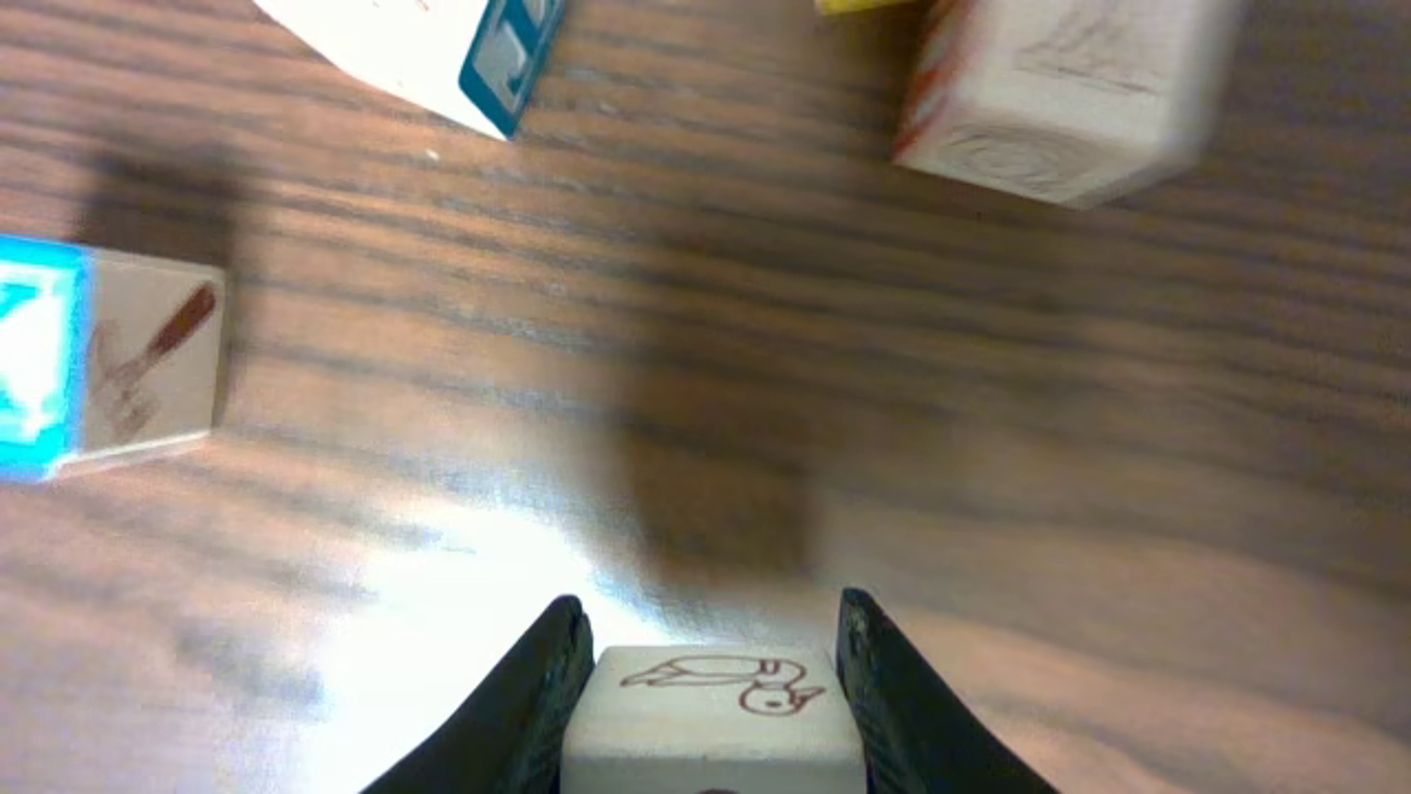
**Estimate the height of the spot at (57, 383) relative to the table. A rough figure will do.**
0.03 m

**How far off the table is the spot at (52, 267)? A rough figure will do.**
0.03 m

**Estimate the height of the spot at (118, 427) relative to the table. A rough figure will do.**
0.02 m

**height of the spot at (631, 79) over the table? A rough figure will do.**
0.00 m

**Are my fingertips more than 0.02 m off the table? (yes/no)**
Yes

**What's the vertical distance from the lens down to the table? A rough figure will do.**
0.13 m

